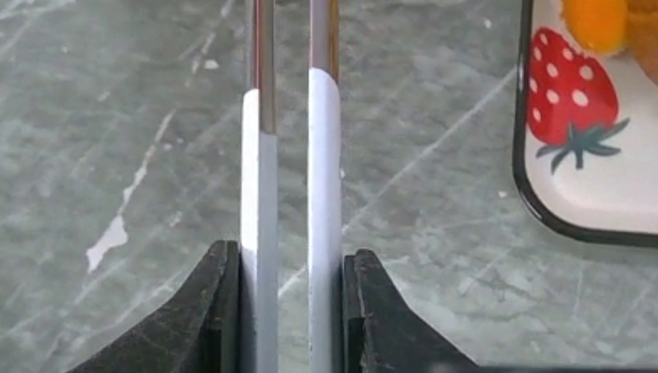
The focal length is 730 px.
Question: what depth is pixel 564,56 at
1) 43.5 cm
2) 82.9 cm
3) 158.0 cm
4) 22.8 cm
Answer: 1

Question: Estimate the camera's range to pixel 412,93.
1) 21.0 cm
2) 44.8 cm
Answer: 2

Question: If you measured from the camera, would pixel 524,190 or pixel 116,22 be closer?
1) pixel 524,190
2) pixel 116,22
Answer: 1

